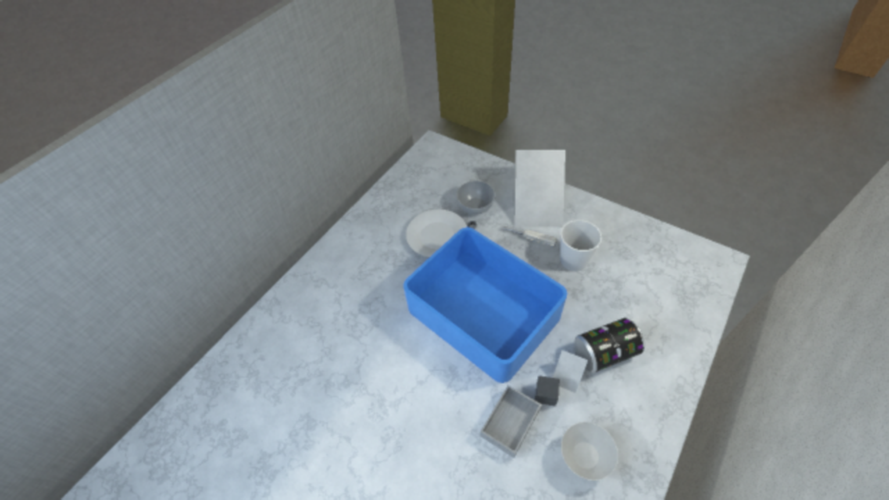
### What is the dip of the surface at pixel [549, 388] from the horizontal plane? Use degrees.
0

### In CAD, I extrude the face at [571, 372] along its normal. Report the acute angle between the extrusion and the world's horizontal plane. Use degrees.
40

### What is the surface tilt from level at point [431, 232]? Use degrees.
1

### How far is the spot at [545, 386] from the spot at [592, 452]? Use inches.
5

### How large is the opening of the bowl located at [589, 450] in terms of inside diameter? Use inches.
4

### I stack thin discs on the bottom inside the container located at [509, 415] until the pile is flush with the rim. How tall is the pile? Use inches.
1

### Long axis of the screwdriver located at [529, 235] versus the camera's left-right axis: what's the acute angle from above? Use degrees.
23

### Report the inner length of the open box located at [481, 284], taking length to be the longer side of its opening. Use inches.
10

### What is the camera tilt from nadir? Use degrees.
37

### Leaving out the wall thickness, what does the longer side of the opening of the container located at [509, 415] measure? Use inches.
4

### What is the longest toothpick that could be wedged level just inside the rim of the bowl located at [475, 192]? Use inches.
4

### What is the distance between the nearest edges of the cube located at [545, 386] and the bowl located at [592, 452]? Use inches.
2

